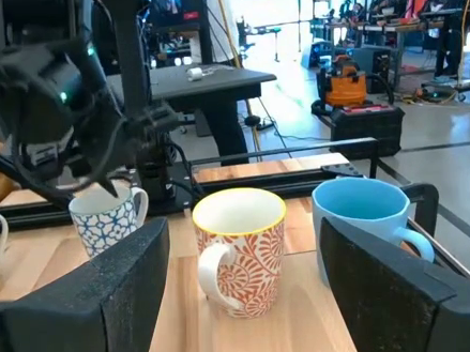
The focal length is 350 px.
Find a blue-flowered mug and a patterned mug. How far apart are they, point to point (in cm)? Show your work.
Blue-flowered mug: at (107, 216), depth: about 44.2 cm
Patterned mug: at (238, 215), depth: about 34.4 cm
Gap in the image plane: about 16.2 cm
Depth gap = 44.2 - 34.4 = 9.8 cm
Distance = sqrt(gap in the image plane^2 + depth gap^2) = sqrt(16.2^2 + 9.8^2) = 18.9 cm
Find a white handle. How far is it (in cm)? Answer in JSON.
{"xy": [216, 255], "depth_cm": 28.3}
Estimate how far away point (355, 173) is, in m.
0.639
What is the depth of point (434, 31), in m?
4.249
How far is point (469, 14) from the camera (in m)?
3.734
